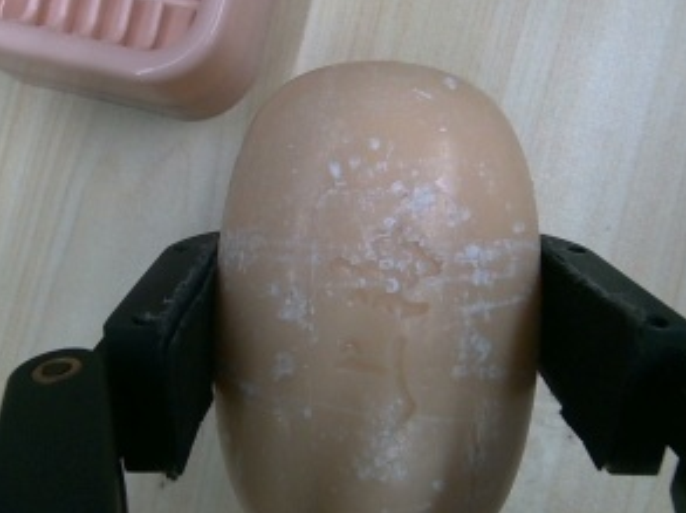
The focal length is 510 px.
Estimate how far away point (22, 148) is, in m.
0.155
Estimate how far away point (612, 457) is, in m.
0.072
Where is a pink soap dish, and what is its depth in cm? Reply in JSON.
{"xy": [129, 29], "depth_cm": 12.5}
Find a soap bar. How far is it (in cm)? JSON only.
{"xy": [378, 254], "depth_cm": 7.4}
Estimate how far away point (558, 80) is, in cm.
14.7
